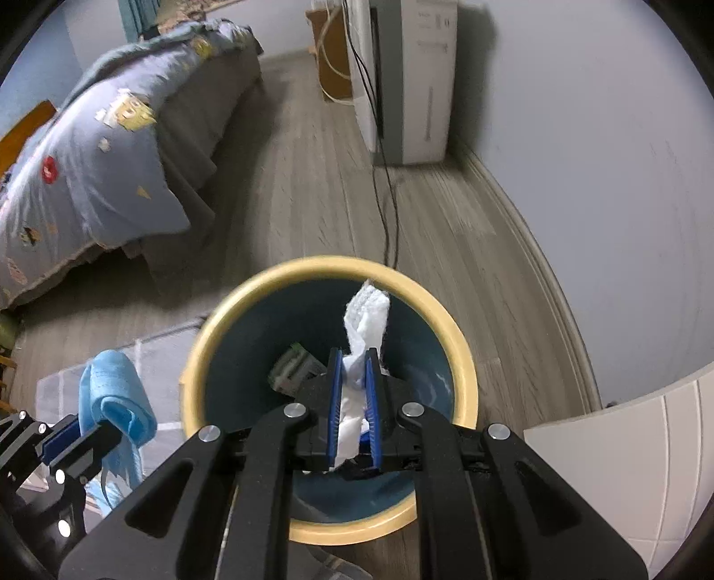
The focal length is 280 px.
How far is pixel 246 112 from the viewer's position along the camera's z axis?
116.1 cm

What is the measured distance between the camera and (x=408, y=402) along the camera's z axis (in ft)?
0.279

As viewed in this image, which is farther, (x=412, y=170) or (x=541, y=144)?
(x=412, y=170)

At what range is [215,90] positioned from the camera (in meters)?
0.751

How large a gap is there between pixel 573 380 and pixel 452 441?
0.524 metres

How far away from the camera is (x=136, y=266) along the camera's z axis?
26.18 inches

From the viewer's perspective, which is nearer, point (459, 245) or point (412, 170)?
point (459, 245)

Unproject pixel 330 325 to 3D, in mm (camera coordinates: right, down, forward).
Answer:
(-29, 42, 341)

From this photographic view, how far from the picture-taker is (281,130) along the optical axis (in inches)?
38.14

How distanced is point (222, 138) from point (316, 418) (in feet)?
4.345

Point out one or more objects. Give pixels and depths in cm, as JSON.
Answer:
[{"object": "bin", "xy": [460, 353], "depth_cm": 20.9}]

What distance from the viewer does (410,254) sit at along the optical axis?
1.948 feet

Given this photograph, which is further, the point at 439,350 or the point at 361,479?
the point at 361,479

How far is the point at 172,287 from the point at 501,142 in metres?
0.903

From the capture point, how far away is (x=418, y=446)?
0.068 metres

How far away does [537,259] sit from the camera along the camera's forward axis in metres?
0.483

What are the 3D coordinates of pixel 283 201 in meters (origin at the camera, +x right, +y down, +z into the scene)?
(-0.197, -0.252, 0.721)

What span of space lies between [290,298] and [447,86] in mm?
677
